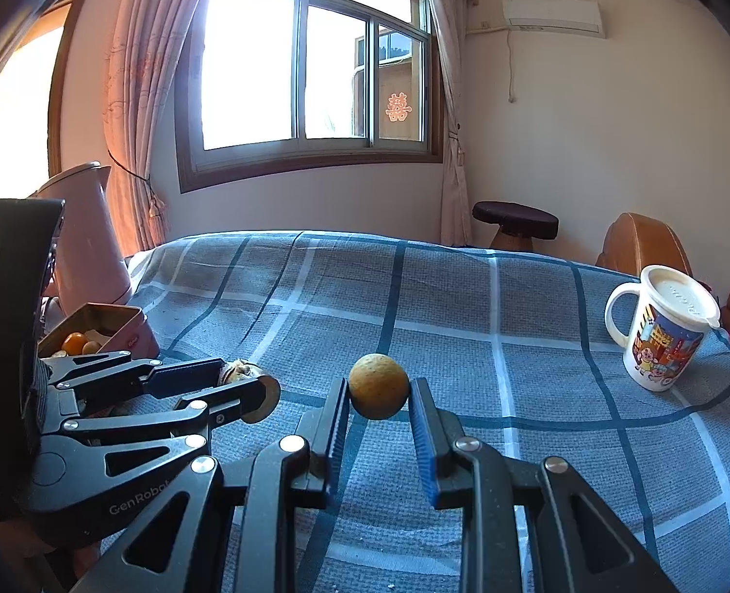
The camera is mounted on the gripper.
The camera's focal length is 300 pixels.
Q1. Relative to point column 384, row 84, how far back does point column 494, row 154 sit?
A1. 0.37 meters.

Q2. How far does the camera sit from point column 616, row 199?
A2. 1.46 meters.

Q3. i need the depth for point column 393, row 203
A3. 1.85 meters.

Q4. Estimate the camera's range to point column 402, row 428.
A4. 0.18 meters.

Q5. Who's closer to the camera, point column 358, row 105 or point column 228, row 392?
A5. Point column 228, row 392.

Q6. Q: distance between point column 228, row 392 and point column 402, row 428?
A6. 0.11 meters.

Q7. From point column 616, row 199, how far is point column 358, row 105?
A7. 1.86 meters.

